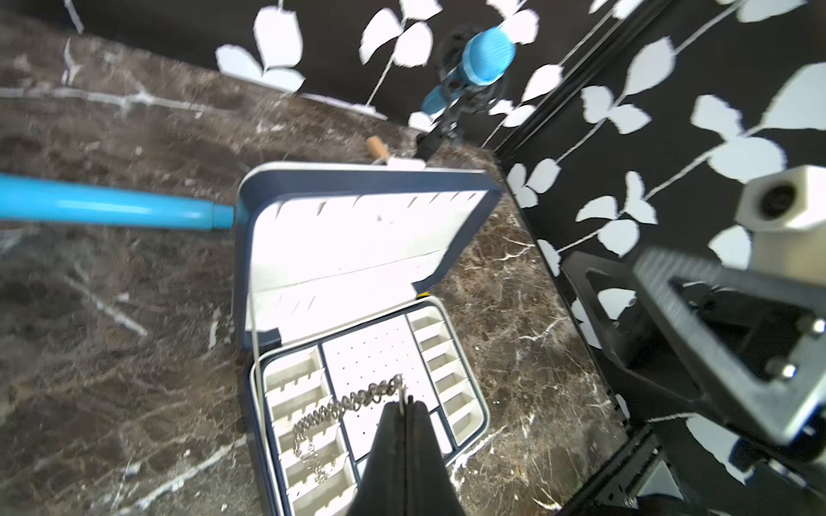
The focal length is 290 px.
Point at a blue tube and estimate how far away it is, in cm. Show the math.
Location: (112, 207)
Endpoints: (114, 225), (117, 189)
Size in pixels = √((117 - 114)² + (225 - 189)²) = 36 px
Actual size ≈ 3.4 cm
Distance from the camera = focal length · actual size / size in pixels = 290 · 3.4 / 36 = 27.4 cm
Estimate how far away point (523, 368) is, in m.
0.508
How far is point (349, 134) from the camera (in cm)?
55.5
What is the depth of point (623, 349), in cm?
17.7
